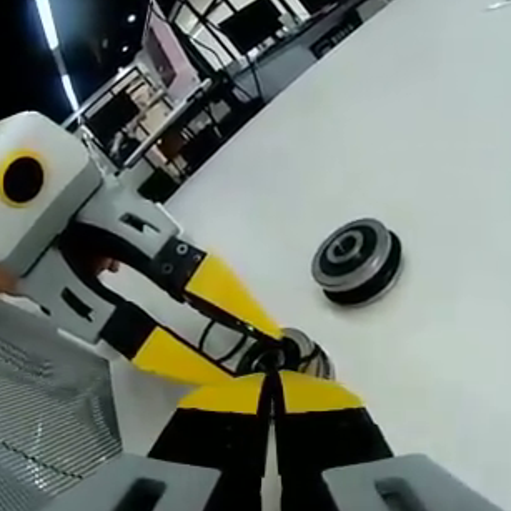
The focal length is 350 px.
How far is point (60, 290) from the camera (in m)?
0.152
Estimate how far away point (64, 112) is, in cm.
449.2
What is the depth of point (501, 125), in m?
0.173
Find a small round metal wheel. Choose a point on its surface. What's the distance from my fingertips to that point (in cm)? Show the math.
Where the fingertips would meet: at (269, 368), depth ≈ 12.5 cm
Small round metal wheel: at (355, 268), depth ≈ 15.0 cm
Forward = object depth − fingertip depth = 15.0 − 12.5 = 2.5 cm
Right of the fingertips ≈ 3.9 cm
Down from the fingertips ≈ -3.5 cm
Distance = √(forward² + right² + down²) = √(2.5² + 3.9² + (-3.5)²) = 5.8 cm
